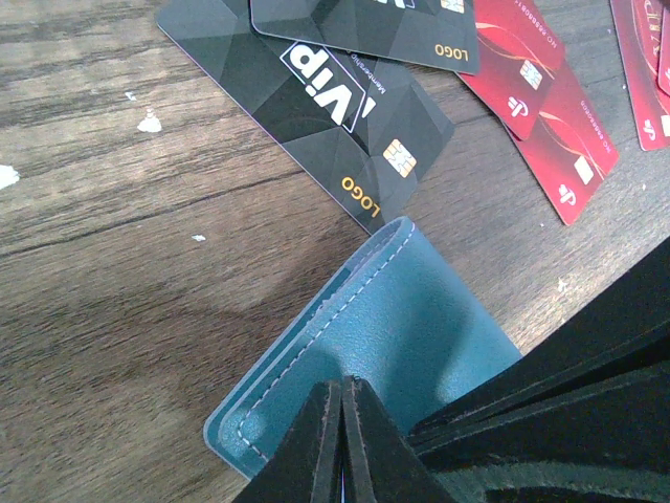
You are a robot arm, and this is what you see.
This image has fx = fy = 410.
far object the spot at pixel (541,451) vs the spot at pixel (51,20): the spot at pixel (51,20)
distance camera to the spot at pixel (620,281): 79 millimetres
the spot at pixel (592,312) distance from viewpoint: 79 millimetres
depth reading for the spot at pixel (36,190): 90 millimetres
